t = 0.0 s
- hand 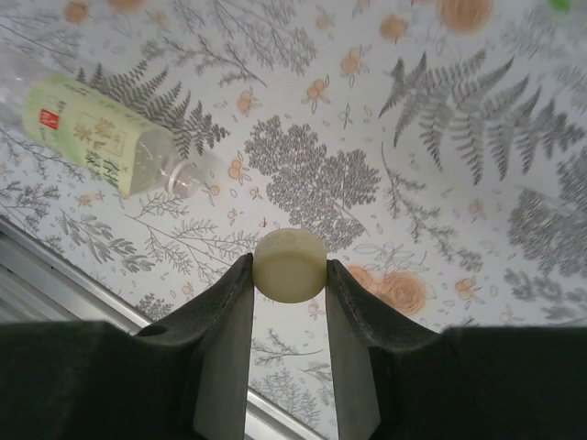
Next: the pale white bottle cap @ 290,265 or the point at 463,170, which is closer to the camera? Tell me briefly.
The nearer one is the pale white bottle cap @ 290,265.
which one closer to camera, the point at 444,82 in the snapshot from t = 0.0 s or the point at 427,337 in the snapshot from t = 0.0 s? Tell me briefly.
Closer: the point at 427,337 in the snapshot from t = 0.0 s
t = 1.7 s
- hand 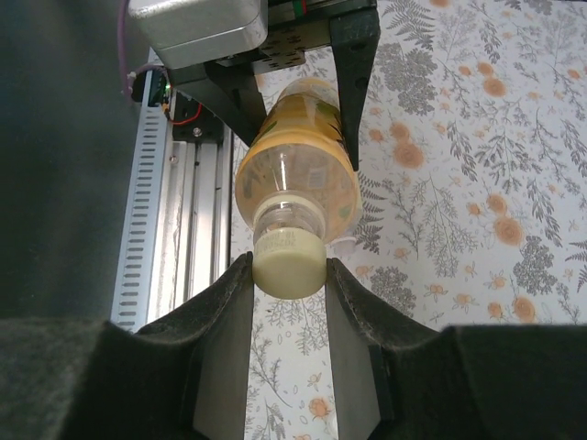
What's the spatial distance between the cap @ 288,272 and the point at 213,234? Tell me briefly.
Somewhere around 13.8 inches.
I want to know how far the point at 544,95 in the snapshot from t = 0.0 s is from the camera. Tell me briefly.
Approximately 11.0 inches.
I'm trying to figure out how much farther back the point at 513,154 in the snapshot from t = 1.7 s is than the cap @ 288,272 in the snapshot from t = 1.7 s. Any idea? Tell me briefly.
16.8 inches.
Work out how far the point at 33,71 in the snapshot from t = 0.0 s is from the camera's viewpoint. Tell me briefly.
Depth: 11.7 inches.
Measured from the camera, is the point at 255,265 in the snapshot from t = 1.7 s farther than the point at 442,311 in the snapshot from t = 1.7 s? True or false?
false
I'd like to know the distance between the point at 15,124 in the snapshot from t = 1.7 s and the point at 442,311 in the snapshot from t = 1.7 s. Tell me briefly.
I get 24.5 inches.
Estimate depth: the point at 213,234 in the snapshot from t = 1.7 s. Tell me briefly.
It's 18.1 inches away.
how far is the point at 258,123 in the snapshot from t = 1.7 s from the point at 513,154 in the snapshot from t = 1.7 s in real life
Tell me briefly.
It comes to 18.8 inches.
